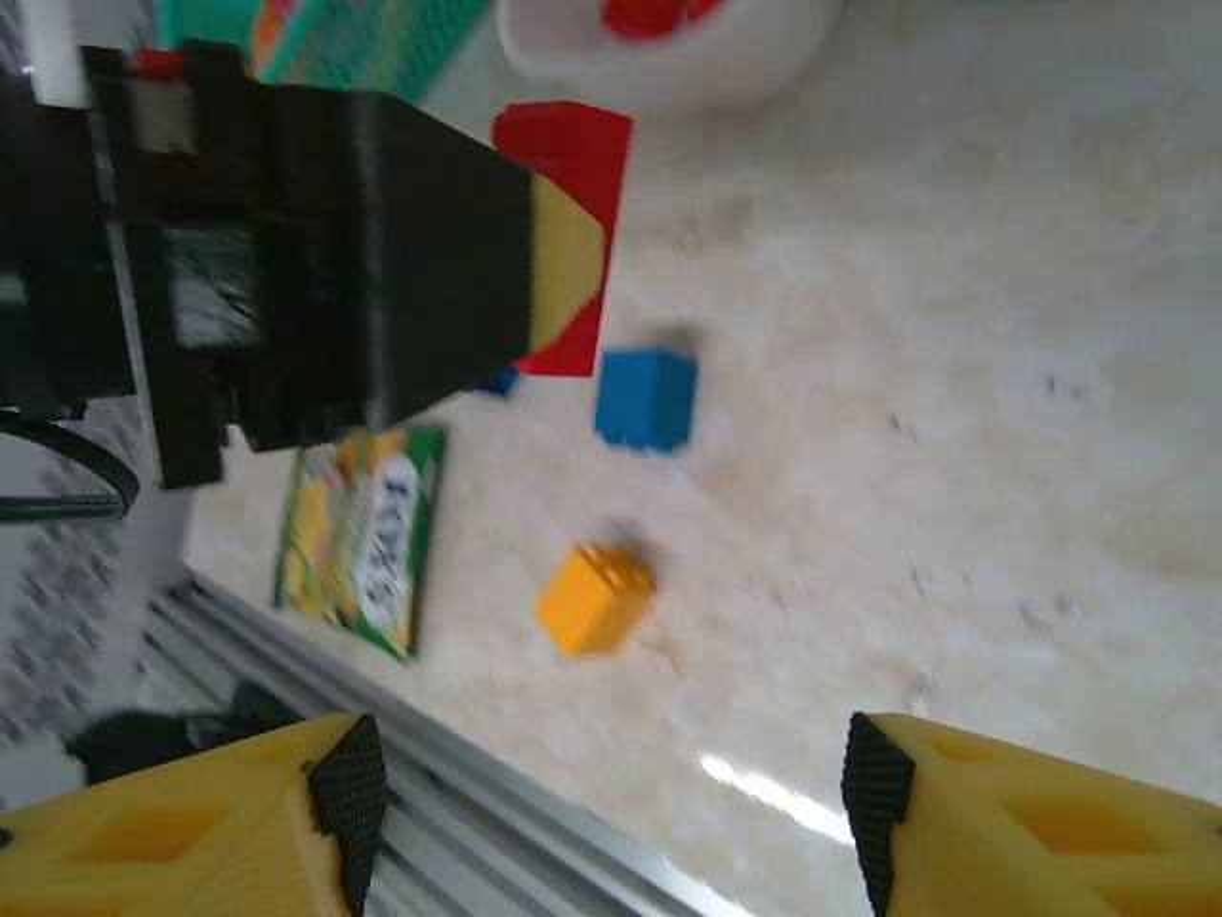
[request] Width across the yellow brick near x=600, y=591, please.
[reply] 41 mm
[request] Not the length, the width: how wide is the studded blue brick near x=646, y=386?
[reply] 42 mm
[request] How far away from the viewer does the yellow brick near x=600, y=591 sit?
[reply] 320 mm
